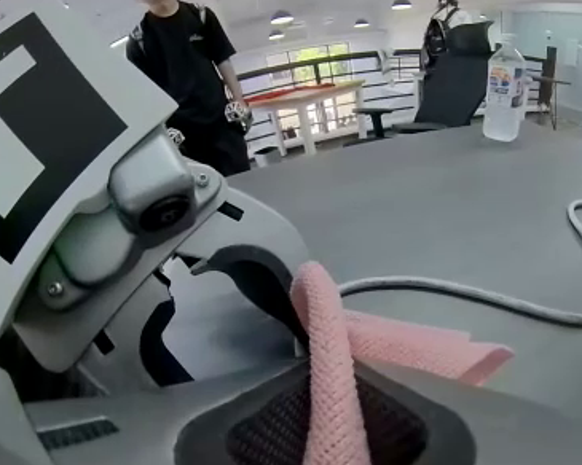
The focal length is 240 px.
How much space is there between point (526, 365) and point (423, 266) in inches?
4.21

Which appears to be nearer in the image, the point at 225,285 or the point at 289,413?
the point at 289,413

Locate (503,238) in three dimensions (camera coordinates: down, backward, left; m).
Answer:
(0.005, -0.172, -0.198)

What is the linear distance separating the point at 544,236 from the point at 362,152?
31.8 cm

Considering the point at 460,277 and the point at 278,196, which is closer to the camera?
the point at 460,277

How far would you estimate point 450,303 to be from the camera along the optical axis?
0.144 metres

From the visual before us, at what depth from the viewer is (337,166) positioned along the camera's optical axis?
381 millimetres

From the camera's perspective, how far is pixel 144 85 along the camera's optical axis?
71mm

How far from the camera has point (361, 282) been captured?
0.177 meters

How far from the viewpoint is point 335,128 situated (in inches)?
119.70

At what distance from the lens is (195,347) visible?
0.174 meters

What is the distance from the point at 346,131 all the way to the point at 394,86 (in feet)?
2.810

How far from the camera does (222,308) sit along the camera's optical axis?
200 mm

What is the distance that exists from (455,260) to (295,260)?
0.144 metres

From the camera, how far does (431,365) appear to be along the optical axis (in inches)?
3.71

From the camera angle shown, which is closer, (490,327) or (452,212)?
(490,327)

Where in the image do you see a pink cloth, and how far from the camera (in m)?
(326, 438), 0.063 m

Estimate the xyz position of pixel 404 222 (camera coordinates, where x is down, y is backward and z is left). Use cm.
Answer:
(-1.1, -22.9, -11.6)
